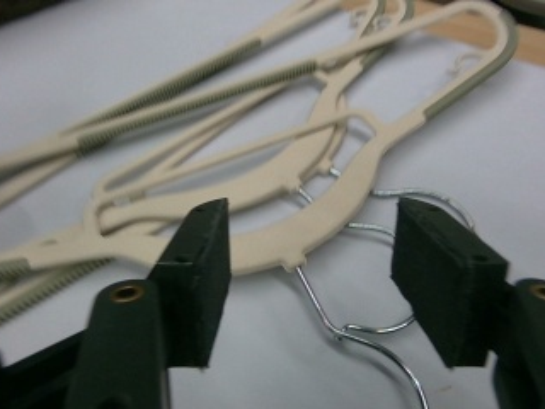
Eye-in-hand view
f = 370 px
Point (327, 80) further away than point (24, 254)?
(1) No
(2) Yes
2
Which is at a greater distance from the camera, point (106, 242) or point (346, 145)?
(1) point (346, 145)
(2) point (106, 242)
1
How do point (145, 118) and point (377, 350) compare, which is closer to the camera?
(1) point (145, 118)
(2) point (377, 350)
2
